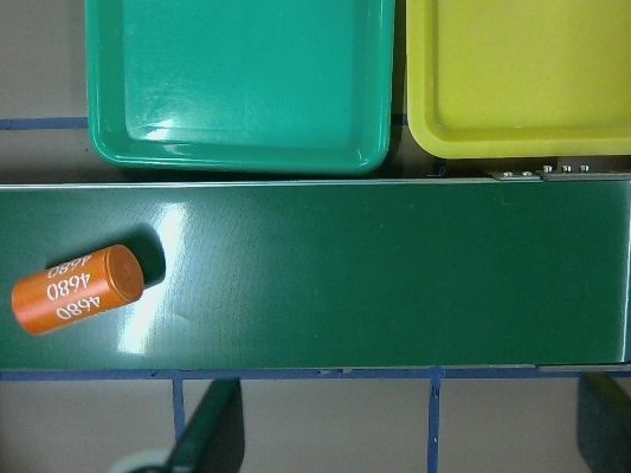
How far is it, along the gripper's heading, from the fingertips to the orange cylinder? Reply in plain English.
Answer:
Projected onto the approach axis, the distance from the fingertips to the orange cylinder comes to 243 millimeters.
Does the orange cylinder lie on the left-hand or right-hand side of the gripper? Reply in plain English.
Answer:
Aligning the TCP with the orange cylinder requires a shift to the left.
